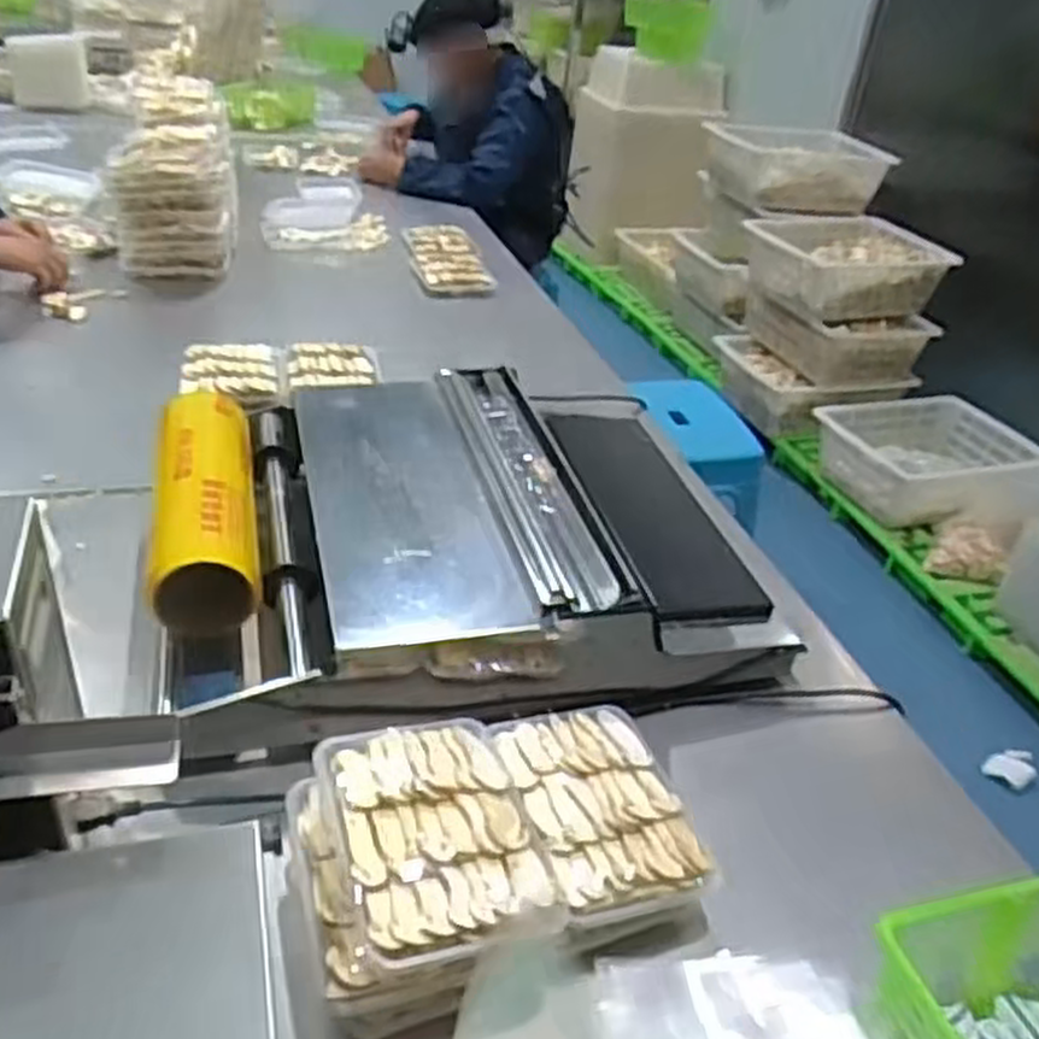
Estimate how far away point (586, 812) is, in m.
0.70
